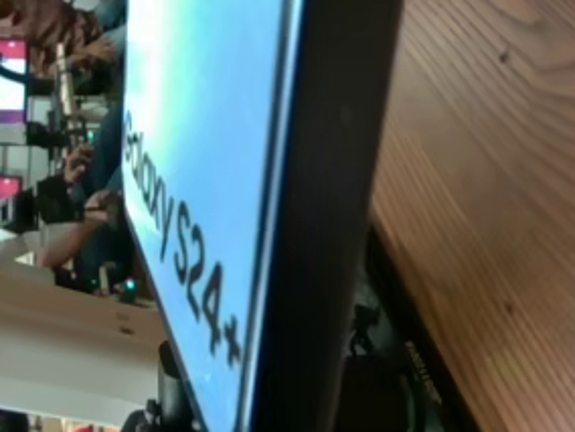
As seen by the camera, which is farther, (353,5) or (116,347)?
(116,347)

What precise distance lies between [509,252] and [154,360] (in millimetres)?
210

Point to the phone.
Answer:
(211, 106)

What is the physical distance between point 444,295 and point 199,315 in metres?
0.398

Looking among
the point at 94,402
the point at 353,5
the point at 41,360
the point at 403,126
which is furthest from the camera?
the point at 403,126

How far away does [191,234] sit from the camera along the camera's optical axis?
2.64 inches

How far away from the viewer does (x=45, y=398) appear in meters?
0.302

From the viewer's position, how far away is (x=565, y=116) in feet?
1.179

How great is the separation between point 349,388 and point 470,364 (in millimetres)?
76

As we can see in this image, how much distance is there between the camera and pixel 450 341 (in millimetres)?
441

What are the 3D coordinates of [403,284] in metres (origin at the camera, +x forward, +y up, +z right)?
(0.487, -0.049, 0.081)

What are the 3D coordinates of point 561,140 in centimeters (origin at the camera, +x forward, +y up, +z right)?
(36.2, 3.9, 14.1)

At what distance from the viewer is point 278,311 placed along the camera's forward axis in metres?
0.050

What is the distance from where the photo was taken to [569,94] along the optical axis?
357 mm

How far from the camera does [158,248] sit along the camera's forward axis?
0.280 feet

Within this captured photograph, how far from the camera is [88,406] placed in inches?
12.37

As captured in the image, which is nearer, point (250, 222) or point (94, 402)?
point (250, 222)

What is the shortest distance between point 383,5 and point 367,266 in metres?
0.475
